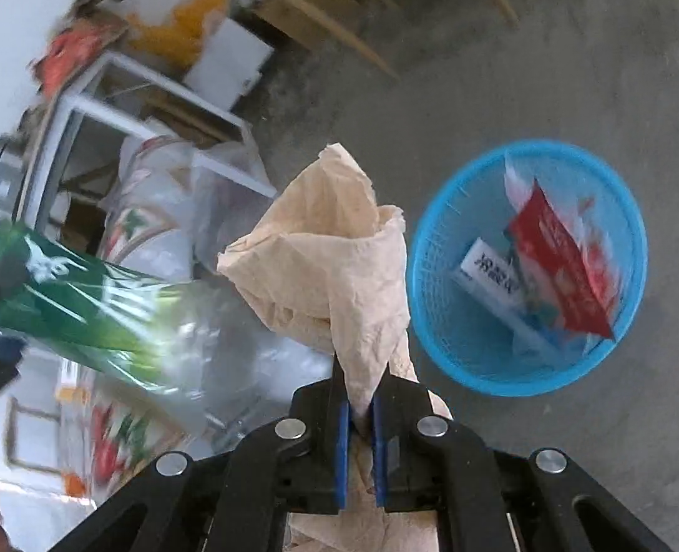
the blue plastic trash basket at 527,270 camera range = 38 centimetres
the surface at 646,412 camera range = 34 centimetres
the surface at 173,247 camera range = 43 centimetres
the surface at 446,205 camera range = 41 centimetres
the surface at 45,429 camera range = 144 centimetres
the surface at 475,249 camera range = 41 centimetres
